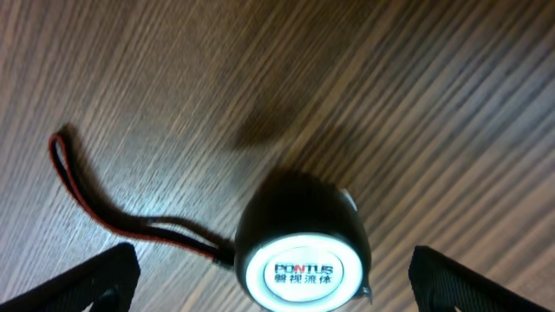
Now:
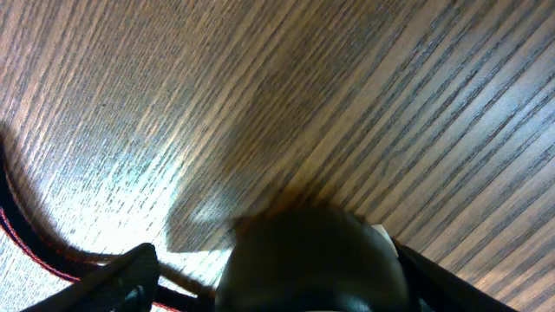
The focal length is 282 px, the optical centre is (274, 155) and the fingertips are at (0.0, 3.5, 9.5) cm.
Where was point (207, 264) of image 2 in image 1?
[224, 224]
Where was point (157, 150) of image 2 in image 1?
[186, 143]
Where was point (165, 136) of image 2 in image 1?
[191, 133]
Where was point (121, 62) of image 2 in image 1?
[160, 83]
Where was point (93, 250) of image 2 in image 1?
[140, 215]
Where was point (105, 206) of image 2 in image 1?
[147, 186]
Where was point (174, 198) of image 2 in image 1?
[198, 177]
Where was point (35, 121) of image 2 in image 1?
[96, 126]
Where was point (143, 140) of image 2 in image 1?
[175, 137]
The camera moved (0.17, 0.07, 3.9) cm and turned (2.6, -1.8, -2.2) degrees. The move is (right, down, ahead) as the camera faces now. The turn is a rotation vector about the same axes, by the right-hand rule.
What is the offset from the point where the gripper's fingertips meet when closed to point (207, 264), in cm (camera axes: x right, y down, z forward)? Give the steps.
Same point in image 1: (224, 224)
Lens distortion: small
Without the rotation = (224, 224) rotated by (-2.6, 1.8, 2.2) degrees = (230, 235)
Shift in y = 235 − 264 = -29 px
Pixels from centre = 235 − 155 = 80 px
Depth = (focal length × move down − pixels from centre × move ahead) ÷ shift = (282 × 0.07 − 80 × 3.9) ÷ (-29) = (19.74 − 312) ÷ (-29) = -292.26 ÷ (-29) = 10.1 cm
Right of the camera = (x − centre x) × depth ÷ focal length = (207 − 274) × 10.1 ÷ 282 = -2.4 cm
Down from the camera = (y − centre y) × depth ÷ focal length = (264 − 155) × 10.1 ÷ 282 = 3.9 cm
Offset = (right, down, depth) − fingertips = (-2.4, 3.9, 10.1) − (0.0, 3.5, 9.5) = (-2.4, 0.4, 0.6) cm
Is that point where the fingertips would close? maybe
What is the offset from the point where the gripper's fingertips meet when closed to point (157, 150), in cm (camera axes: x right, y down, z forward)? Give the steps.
Same point in image 1: (186, 143)
Lens distortion: small
Without the rotation = (186, 143) rotated by (-2.6, 1.8, 2.2) degrees = (196, 153)
Shift in x = 196 − 157 = 39 px
Pixels from centre = 196 − 274 = -78 px
Depth = (focal length × move right − pixels from centre × move ahead) ÷ shift = (282 × 0.17 − (-78) × 3.9) ÷ 39 = (47.94 − (-304.2)) ÷ 39 = 352.14 ÷ 39 = 9.0 cm
Right of the camera = (x − centre x) × depth ÷ focal length = (157 − 274) × 9.0 ÷ 282 = -3.7 cm
Down from the camera = (y − centre y) × depth ÷ focal length = (150 − 155) × 9.0 ÷ 282 = -0.2 cm
Offset = (right, down, depth) − fingertips = (-3.7, -0.2, 9.0) − (0.0, 3.5, 9.5) = (-3.7, -3.7, -0.5) cm
Is that point where the fingertips would close? no
